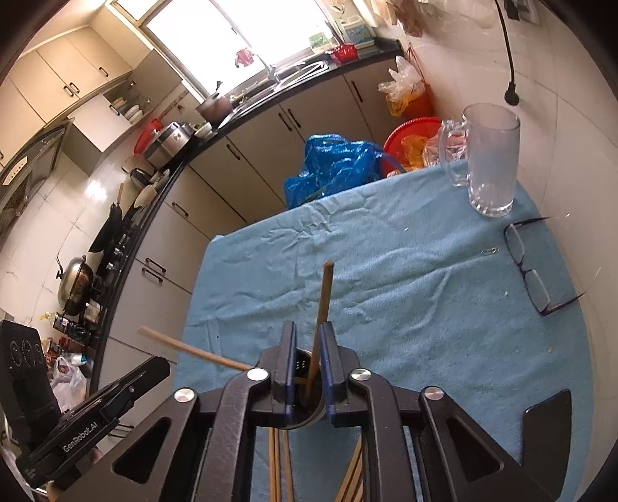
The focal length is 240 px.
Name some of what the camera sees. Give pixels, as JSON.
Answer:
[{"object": "glass mug", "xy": [490, 162]}]

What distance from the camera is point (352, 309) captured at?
0.31 metres

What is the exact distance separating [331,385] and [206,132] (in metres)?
1.65

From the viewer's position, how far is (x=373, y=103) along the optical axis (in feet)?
3.20

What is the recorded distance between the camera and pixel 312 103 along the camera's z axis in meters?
1.01

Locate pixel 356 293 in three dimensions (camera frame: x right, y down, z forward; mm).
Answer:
(71, 37, 322)

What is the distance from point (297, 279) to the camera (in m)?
0.39

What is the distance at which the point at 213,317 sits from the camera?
1.433 feet

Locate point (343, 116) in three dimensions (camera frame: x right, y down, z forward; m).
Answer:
(0.207, -0.796, 1.058)

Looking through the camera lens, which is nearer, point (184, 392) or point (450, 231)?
point (184, 392)

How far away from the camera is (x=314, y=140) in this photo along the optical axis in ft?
2.42

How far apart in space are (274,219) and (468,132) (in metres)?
0.40

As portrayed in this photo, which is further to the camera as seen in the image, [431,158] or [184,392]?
[431,158]

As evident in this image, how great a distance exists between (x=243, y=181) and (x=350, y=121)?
0.78 m

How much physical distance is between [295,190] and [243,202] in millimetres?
1004

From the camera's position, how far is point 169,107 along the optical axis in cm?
134.1

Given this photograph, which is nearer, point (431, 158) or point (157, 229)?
point (431, 158)

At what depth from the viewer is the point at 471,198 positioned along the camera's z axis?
28.8cm
